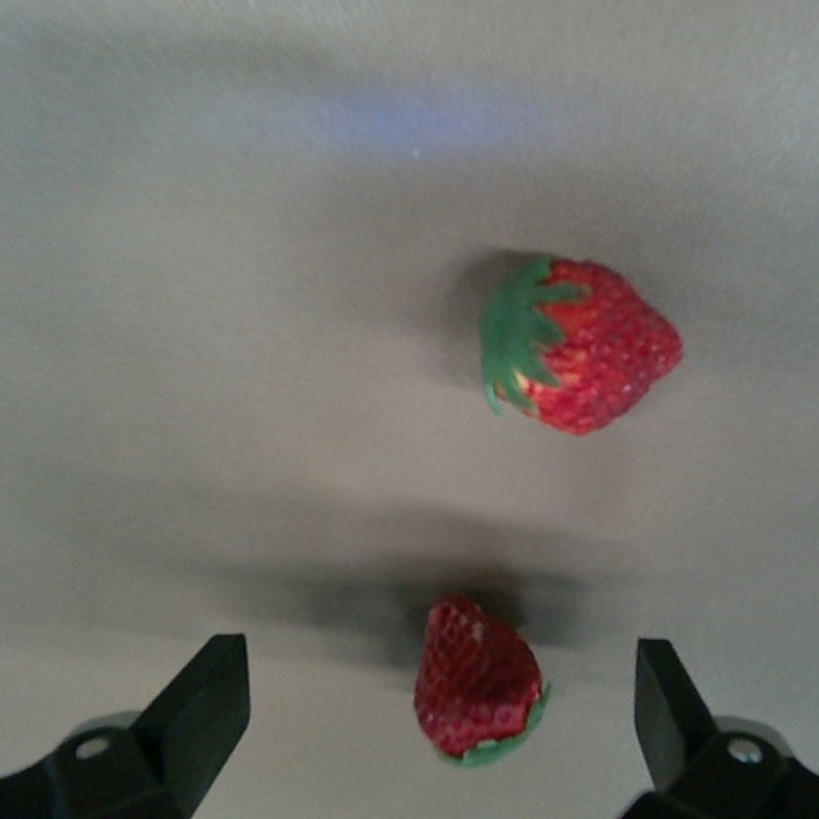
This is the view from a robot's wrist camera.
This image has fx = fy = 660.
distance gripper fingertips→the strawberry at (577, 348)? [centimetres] 9.3 centimetres
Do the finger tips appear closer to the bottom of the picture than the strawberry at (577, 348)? yes
